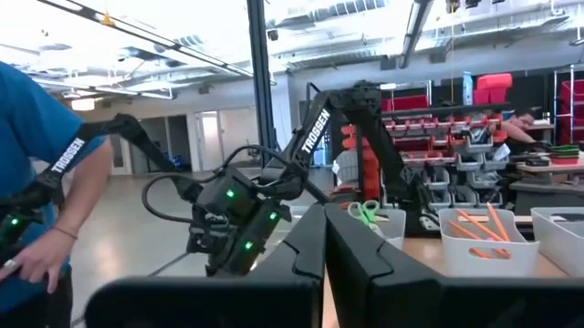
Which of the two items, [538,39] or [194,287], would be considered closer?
[194,287]

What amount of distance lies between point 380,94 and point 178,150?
471.6 cm

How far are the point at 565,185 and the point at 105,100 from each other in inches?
229.00

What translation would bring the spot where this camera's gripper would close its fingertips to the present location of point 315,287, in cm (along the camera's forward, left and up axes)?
(-7.3, 0.8, 0.4)

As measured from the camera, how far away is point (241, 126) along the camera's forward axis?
482.3 cm

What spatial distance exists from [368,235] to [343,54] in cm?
478.4

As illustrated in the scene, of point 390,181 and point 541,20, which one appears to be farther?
point 541,20

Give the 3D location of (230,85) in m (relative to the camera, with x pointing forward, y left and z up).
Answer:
(4.810, 1.026, 1.316)

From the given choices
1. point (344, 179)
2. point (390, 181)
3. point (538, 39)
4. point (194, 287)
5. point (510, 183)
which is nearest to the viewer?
point (194, 287)

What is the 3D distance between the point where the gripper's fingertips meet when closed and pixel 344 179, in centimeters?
296.2

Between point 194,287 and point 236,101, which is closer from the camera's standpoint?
point 194,287

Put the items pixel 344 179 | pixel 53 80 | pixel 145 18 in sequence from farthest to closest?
pixel 53 80, pixel 145 18, pixel 344 179

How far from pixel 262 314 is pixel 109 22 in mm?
4129

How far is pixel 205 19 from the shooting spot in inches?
143.22

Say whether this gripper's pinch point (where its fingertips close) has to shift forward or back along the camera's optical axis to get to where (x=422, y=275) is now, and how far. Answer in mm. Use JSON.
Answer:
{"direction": "back", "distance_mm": 54}

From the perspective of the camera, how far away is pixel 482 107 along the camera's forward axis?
6.717 feet

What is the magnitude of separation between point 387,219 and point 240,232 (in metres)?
0.39

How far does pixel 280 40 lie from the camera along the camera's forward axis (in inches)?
170.34

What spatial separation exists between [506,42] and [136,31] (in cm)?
490.5

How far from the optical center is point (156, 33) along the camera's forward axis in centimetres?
382.6

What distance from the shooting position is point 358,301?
65 mm

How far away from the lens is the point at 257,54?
766 mm

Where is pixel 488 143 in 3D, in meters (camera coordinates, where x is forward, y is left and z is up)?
(2.021, -1.349, 0.154)

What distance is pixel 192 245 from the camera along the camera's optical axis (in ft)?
1.45

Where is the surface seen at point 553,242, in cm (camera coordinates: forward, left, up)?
(52.5, -46.7, -13.9)

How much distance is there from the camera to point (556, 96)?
11.627 feet

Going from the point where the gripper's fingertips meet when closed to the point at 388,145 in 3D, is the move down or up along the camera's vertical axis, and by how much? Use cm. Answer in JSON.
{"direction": "up", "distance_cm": 6.4}
